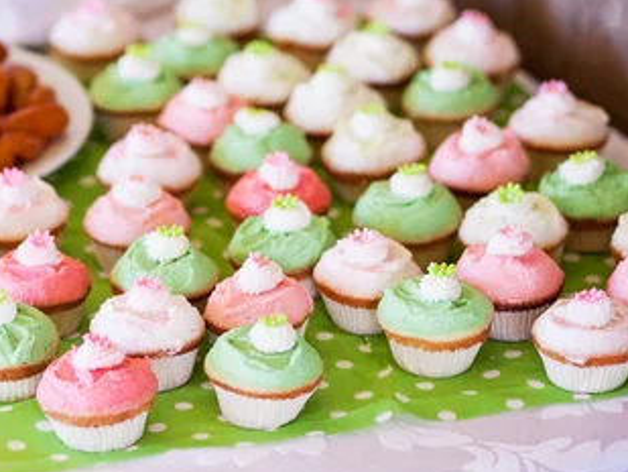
**How wide does the cupcake at pixel (98, 397) measure? Tell me briefly.**
Roughly 0.06m.

**what depth is the green frosted cupcake at pixel (263, 373) at
Tell me briefly.**
About 1.32m from the camera.

**Before I pick it up, is the green frosted cupcake at pixel (263, 373) wider than 0.1m?**
No

**how far away is the white frosted cupcake at pixel (588, 342) from the camera in this shot
Tell me briefly.**
Close to 1.35m.

